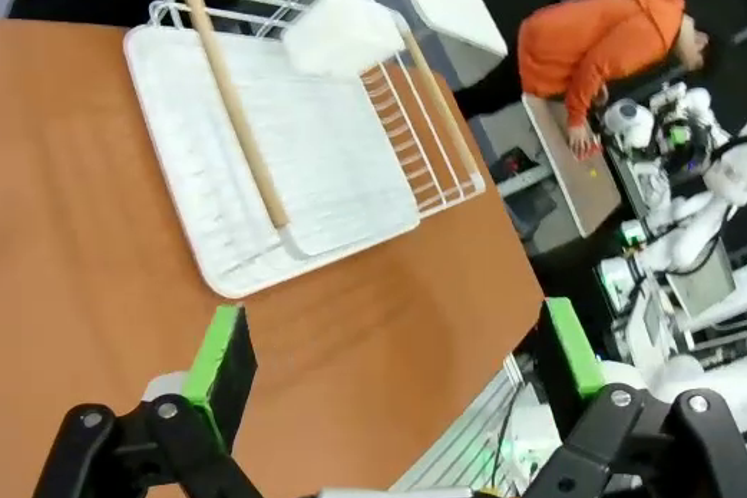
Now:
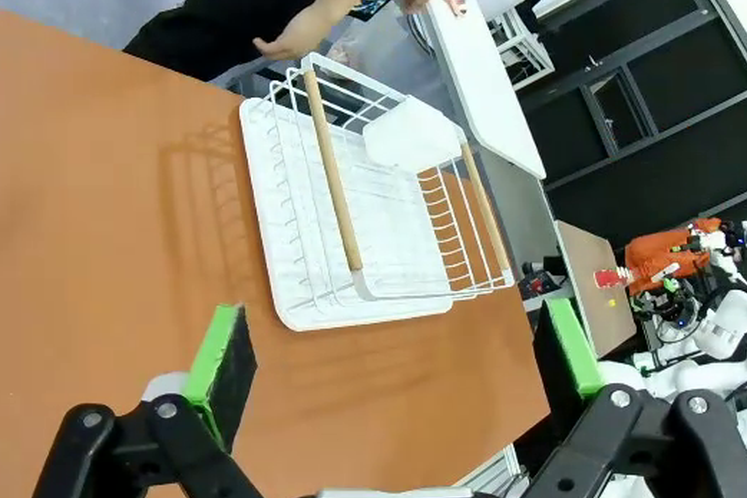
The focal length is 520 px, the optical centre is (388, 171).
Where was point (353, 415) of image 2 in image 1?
[320, 379]
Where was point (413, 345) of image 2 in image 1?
[380, 276]
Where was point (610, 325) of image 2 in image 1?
[593, 197]
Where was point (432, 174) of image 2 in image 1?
[376, 74]
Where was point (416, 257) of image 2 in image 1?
[371, 173]
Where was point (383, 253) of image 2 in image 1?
[329, 176]
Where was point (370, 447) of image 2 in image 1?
[347, 410]
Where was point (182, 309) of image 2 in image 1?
[88, 313]
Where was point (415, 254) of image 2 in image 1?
[367, 169]
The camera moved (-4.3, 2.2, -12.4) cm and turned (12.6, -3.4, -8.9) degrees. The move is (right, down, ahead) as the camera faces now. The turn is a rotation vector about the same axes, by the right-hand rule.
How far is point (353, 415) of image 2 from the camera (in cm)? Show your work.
Match in image 1: (320, 379)
Lens distortion: too large to triangulate
Depth by eye ≈ 60.3 cm
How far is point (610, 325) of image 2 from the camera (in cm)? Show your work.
Match in image 1: (593, 197)
Lens distortion: too large to triangulate
Depth by eye ≈ 197.8 cm
